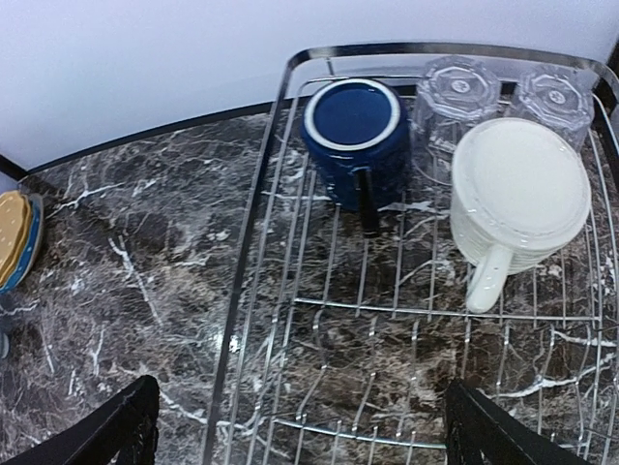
As viewed by the camera, the cream ribbed mug at pixel (520, 189) sits, relative to the gripper fingers, on the right.
The dark navy mug at pixel (352, 121) reaches the cream ribbed mug at pixel (520, 189) after moving, by the camera's directions, 10.1 cm right, 5.3 cm down and 5.3 cm back.
